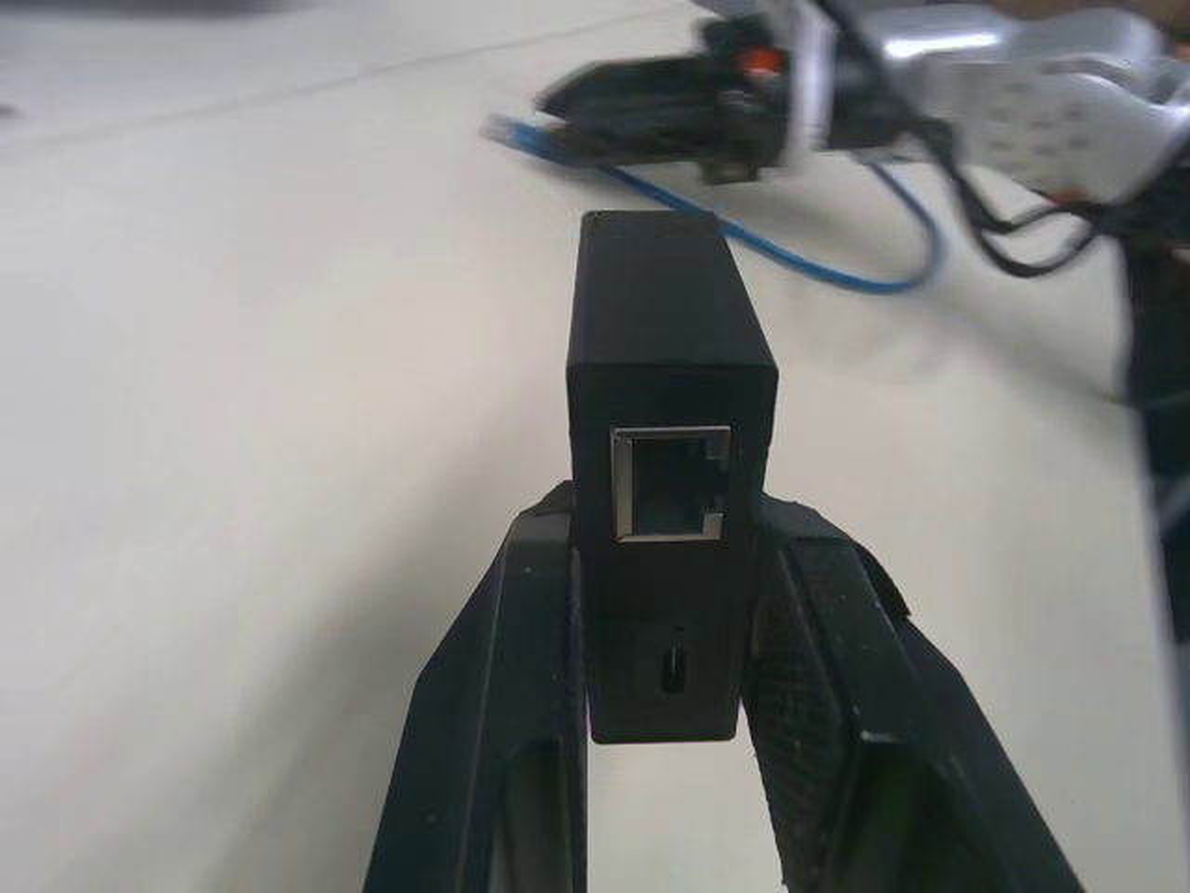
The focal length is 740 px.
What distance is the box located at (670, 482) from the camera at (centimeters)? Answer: 7.4 centimeters
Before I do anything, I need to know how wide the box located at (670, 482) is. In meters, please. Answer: 0.019 meters
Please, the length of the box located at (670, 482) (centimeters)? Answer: 7.3 centimeters
